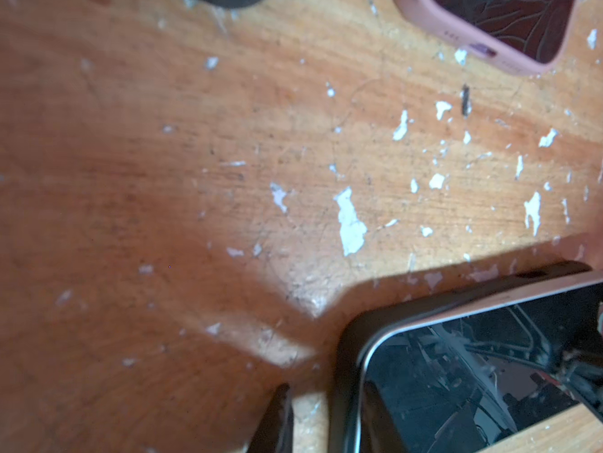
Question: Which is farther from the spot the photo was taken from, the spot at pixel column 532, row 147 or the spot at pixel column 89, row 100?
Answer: The spot at pixel column 532, row 147

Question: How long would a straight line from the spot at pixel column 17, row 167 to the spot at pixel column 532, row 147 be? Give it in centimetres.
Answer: About 16.5 cm

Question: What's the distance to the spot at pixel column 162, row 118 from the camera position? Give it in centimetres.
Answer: About 7.0 cm

